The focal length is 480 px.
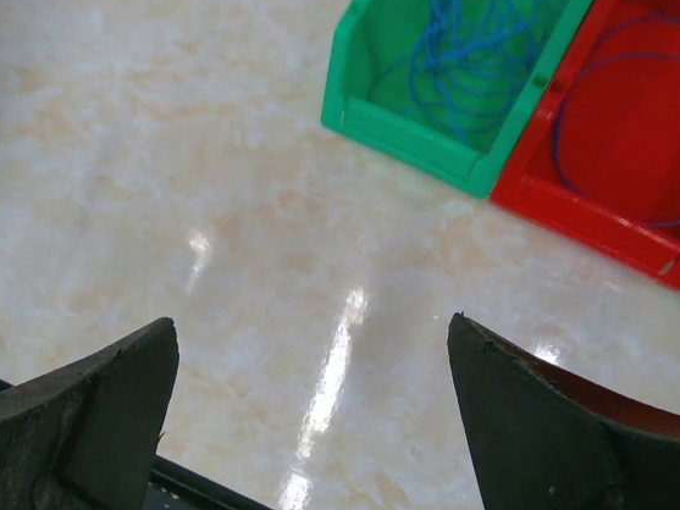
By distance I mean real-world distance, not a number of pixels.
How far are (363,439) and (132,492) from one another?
22.9 centimetres

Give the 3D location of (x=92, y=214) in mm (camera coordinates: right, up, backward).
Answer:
(-199, 33, -377)

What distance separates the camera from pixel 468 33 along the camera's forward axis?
1.123 feet

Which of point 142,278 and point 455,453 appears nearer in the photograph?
point 455,453

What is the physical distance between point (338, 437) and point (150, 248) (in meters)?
0.20

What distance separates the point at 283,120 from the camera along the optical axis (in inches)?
14.16

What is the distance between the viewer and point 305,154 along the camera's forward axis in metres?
0.35

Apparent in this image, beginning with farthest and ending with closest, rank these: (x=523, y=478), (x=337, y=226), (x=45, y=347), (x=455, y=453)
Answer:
1. (x=45, y=347)
2. (x=337, y=226)
3. (x=455, y=453)
4. (x=523, y=478)

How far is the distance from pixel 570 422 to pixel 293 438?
0.902 feet

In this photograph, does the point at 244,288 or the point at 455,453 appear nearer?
the point at 455,453

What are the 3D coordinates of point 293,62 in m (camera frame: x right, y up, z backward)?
(-0.036, 0.147, -0.365)

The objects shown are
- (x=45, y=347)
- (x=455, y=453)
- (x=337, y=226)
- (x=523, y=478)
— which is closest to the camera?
(x=523, y=478)

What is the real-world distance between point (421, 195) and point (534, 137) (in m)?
0.09

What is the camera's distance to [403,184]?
1.108 feet

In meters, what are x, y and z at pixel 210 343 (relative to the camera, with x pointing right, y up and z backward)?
(-0.094, -0.065, -0.345)

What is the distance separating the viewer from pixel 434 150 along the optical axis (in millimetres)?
295

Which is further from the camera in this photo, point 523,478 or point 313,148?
point 313,148

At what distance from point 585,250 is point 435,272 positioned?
96mm

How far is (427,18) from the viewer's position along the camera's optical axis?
0.35 metres

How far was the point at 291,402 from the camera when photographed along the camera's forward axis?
0.33 metres

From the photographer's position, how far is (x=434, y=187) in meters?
0.33

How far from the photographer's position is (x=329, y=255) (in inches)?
13.37

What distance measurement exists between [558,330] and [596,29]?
17.5 cm
